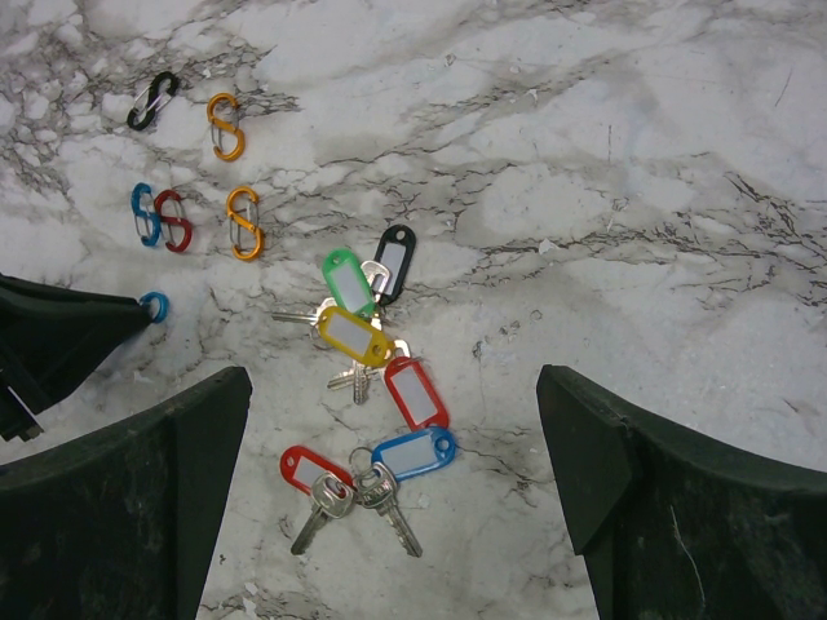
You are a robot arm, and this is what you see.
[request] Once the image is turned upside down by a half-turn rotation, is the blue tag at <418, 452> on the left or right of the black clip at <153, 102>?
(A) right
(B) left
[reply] B
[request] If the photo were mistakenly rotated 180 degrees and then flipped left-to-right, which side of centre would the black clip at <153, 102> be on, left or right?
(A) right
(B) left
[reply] B
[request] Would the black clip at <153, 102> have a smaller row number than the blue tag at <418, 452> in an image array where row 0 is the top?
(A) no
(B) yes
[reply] B
